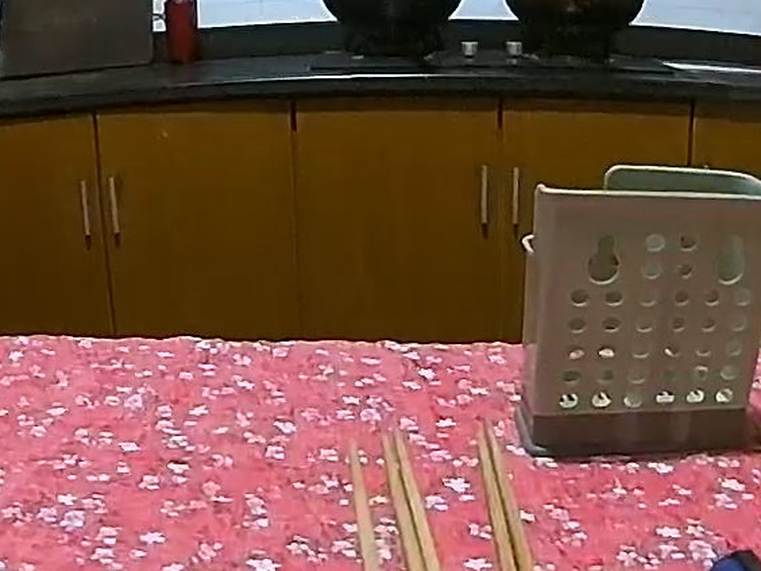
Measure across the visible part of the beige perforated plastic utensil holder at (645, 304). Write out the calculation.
Actual size ≈ 15.7 cm
Opposite edges: (650, 452), (657, 167)
Size in the image = √((657 - 650)² + (452 - 167)²) = 285 px
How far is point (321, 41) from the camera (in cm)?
196.6
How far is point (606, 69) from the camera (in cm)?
155.1
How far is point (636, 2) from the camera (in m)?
1.615
